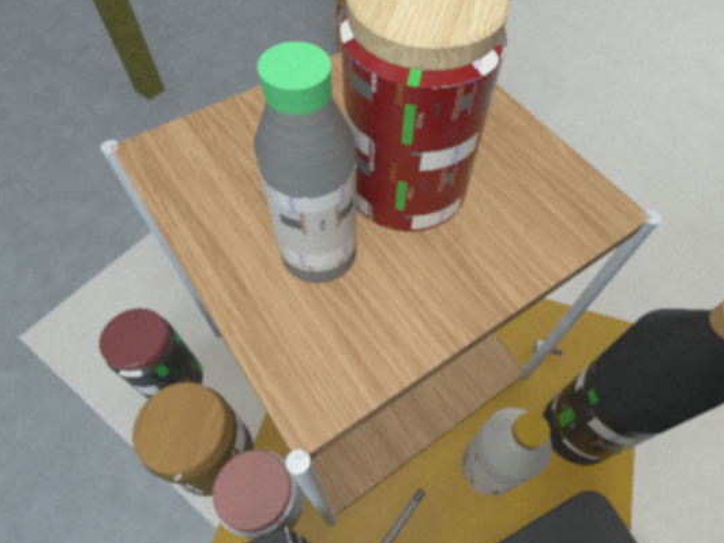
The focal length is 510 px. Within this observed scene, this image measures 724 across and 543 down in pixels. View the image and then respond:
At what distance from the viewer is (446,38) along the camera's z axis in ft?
0.73

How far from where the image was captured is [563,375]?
2.080ft

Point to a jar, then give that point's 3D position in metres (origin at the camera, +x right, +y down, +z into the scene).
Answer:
[419,81], at (0.027, -0.088, 0.236)

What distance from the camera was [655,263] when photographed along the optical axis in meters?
0.72

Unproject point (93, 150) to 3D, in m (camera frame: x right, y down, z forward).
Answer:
(-0.942, -0.424, 1.849)

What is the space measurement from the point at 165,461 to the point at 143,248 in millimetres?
365

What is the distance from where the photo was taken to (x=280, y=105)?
215 millimetres

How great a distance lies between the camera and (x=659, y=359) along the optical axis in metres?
0.38

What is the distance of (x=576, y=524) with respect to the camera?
0.54 m

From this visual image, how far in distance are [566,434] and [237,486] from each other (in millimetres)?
343

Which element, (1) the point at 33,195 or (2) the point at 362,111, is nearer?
(2) the point at 362,111

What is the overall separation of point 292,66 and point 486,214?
18.4cm

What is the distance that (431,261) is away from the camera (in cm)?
33.1

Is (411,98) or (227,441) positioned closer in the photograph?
(411,98)

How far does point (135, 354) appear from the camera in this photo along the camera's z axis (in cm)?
50.8

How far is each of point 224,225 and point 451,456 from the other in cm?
39.4

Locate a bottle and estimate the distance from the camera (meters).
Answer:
[307, 163], 0.234 meters

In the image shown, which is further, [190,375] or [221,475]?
[190,375]

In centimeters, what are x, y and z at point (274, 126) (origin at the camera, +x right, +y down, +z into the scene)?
(-3.8, -6.4, 22.7)
